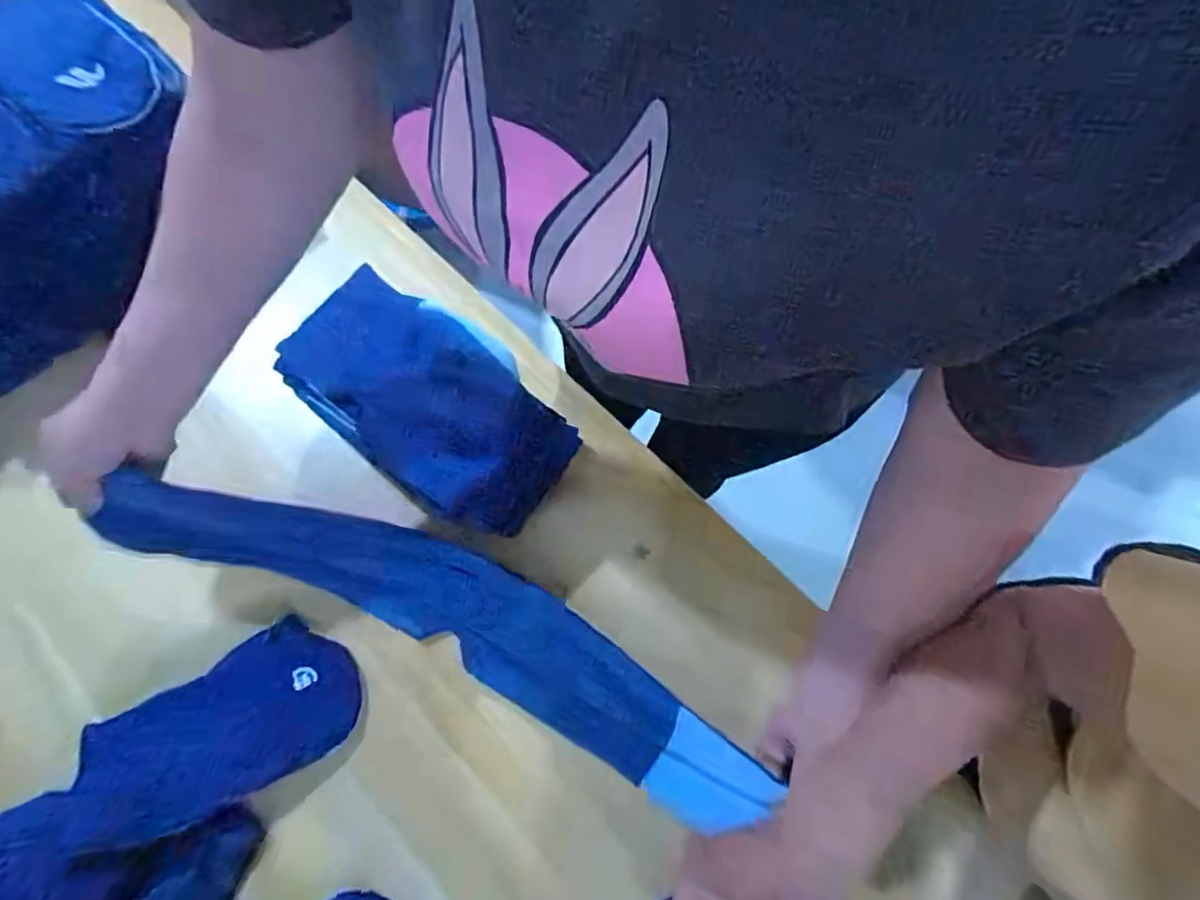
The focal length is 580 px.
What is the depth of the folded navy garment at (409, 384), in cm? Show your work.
Opposite edges: (317, 308), (542, 500)
Real size ≈ 30.2 cm
Apparent size = sqrt((542 - 317)^2 + (500 - 308)^2) = 296 px
Depth = focal length * real size / apparent size = 580 * 30.2 / 296 = 59.2 cm
